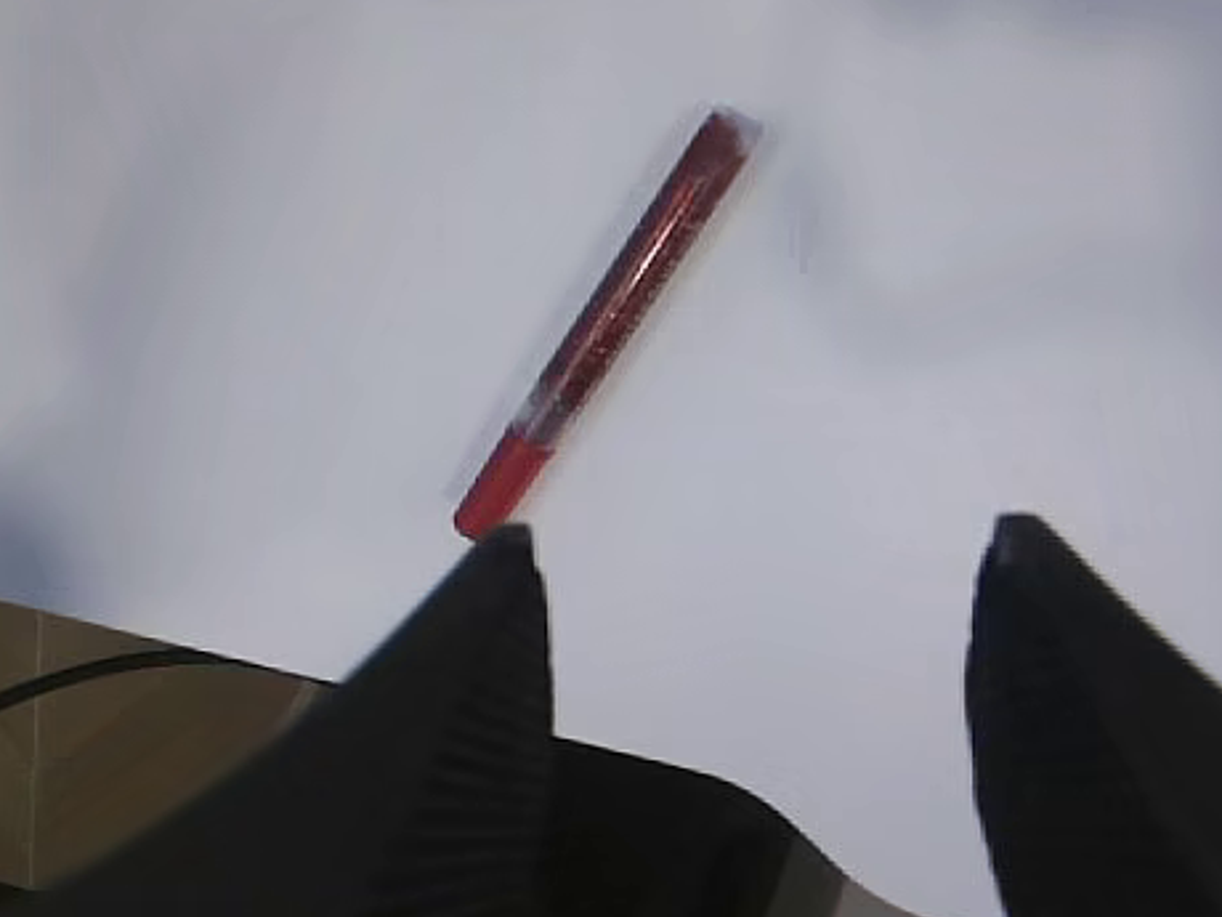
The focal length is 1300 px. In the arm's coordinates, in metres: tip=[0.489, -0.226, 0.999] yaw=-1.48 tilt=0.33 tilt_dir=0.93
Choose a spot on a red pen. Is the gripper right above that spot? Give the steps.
Red pen: at (612, 325)
Spot straight below the gripper: (945, 216)
Error right in the picture ~ -0.082 m
Error up in the picture ~ -0.029 m
Picture right, in the arm's axes = (cos(yaw), sin(yaw)) = (cos(-1.48), sin(-1.48)) = (0.091, -0.996)
Picture up, in the arm's axes = (-sin(yaw), cos(yaw)) = (0.996, 0.091)
Move = error right * picture right + error up * picture up = -0.082 * (0.091, -0.996) + (-0.029) * (0.996, 0.091) = (-0.036, 0.079) m
Target = tip + move = (0.489, -0.226) + (-0.036, 0.079) = (0.453, -0.147) m
Distance to move = sqrt((-0.036)**2 + 0.079**2) = 0.087 m
Lined up (within 0.02 m)? 0.087 >= 0.02, so no
